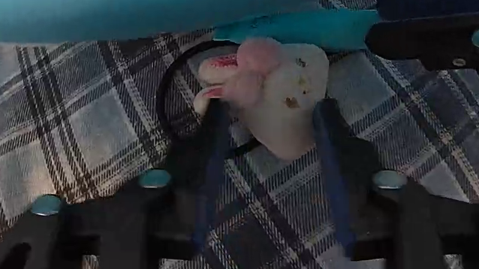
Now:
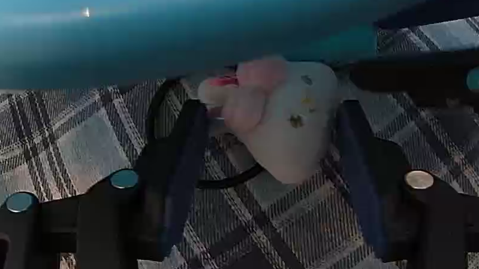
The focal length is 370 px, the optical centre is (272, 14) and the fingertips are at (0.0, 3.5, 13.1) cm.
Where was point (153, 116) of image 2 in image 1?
[163, 94]
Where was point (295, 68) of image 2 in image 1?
[289, 51]
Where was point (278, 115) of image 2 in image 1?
[274, 96]
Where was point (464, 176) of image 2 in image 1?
[452, 157]
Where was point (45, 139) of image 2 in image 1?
[57, 116]
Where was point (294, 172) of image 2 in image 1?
[289, 150]
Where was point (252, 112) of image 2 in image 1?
[249, 93]
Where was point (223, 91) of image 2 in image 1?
[223, 72]
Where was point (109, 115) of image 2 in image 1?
[119, 95]
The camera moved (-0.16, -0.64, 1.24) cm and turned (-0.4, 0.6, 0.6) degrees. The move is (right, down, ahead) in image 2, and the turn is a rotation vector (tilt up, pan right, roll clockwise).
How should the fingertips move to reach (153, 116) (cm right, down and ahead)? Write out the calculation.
In image 1: (163, 94)
Lens distortion: too large to triangulate
Depth by eye ~ 13.3 cm
Right of the camera ~ -4.5 cm
Down from the camera ~ 3.9 cm
From the fingertips = (right, down, depth) - fingertips = (-4.5, 3.9, 13.3) - (0.0, 3.5, 13.1) = (-4.5, 0.4, 0.2) cm
Is that point where the fingertips would close? maybe
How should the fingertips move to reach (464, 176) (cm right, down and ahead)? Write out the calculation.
In image 1: (452, 157)
Lens distortion: too large to triangulate
Depth by eye ~ 12.2 cm
Right of the camera ~ 7.6 cm
Down from the camera ~ 6.4 cm
From the fingertips = (right, down, depth) - fingertips = (7.6, 6.4, 12.2) - (0.0, 3.5, 13.1) = (7.6, 2.9, -0.9) cm
Is that point where the fingertips would close? no
